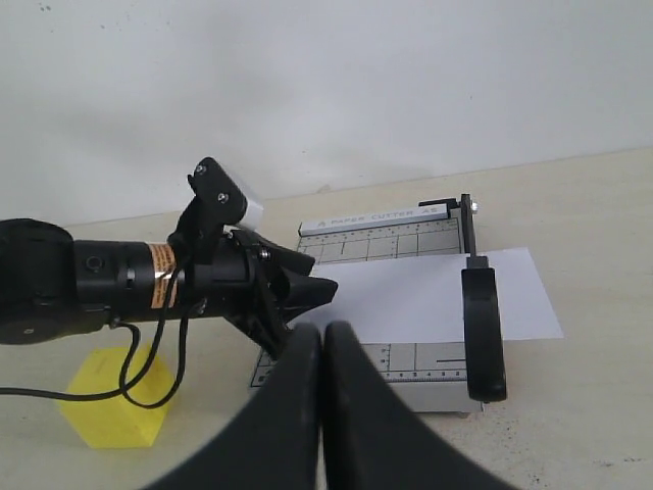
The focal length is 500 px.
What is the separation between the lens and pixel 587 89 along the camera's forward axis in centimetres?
55.5

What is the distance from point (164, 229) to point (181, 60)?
252 mm

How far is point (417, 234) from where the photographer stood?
0.509 meters

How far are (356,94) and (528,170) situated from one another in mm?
227

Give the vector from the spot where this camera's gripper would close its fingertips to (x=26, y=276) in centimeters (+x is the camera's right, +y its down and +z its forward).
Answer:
(-17.0, -0.2, 16.9)

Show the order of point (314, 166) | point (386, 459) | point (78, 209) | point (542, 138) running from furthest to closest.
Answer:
point (78, 209)
point (314, 166)
point (542, 138)
point (386, 459)

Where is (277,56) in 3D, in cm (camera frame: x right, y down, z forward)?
(-5.8, -20.2, 60.9)

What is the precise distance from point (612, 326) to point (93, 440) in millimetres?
441

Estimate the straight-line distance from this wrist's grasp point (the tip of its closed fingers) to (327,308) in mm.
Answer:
338

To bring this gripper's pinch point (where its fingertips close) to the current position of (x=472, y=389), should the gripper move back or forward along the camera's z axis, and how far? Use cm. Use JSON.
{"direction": "forward", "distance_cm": 11.4}

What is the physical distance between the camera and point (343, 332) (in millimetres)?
110

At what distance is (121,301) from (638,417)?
0.347 meters

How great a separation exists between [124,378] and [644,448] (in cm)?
37.4

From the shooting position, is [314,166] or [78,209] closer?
[314,166]

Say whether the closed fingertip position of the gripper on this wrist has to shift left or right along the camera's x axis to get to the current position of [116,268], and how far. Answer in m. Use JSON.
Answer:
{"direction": "left", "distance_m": 0.132}

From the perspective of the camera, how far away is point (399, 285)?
452 mm

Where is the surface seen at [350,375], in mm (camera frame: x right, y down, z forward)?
(5, 27, 90)

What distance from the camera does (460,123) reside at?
609mm

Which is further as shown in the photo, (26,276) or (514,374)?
(514,374)

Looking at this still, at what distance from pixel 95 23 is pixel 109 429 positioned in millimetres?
484

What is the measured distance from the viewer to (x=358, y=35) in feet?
1.875

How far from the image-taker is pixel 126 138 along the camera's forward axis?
28.76 inches

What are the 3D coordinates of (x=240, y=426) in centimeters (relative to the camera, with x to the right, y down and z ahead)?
(-1.2, 3.0, 7.4)

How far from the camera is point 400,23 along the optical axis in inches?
21.85

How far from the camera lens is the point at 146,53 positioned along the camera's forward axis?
2.113 feet

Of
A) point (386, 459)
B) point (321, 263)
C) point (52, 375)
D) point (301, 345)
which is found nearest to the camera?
point (386, 459)

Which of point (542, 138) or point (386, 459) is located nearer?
point (386, 459)
